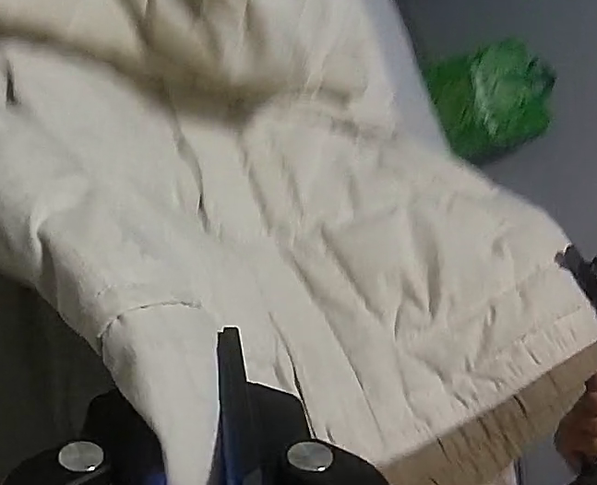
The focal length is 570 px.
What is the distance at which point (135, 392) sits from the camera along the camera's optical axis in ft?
0.30

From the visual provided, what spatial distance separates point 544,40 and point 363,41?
4.587 feet

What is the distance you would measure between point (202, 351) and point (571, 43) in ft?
5.72

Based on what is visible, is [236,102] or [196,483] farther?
[236,102]

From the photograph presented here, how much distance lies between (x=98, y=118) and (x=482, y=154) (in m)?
1.47

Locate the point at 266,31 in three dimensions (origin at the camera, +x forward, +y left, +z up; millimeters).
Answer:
(326, 17, 127)

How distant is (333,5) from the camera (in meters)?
0.39

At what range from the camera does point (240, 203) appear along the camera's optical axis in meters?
0.35

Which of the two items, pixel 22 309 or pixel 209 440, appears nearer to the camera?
pixel 209 440

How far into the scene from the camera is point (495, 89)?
4.916 feet

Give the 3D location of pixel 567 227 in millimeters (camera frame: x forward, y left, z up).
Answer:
(1516, -785, 33)

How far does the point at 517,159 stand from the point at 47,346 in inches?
63.62

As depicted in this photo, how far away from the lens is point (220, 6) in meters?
0.30

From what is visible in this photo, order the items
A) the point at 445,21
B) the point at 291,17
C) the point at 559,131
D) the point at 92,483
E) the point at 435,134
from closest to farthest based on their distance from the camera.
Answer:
the point at 92,483 < the point at 291,17 < the point at 435,134 < the point at 559,131 < the point at 445,21

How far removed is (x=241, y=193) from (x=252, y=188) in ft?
0.04

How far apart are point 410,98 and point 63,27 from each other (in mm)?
537

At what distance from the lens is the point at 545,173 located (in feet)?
5.12

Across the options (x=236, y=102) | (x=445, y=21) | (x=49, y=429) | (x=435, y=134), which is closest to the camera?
(x=49, y=429)

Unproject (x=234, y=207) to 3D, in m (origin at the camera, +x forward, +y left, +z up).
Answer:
(0.347, 0.039, 0.022)

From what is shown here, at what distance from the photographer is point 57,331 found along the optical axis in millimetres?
237

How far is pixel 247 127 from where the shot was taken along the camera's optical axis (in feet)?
1.29

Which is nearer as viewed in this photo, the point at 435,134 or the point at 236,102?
the point at 236,102

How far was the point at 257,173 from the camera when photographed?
1.222ft
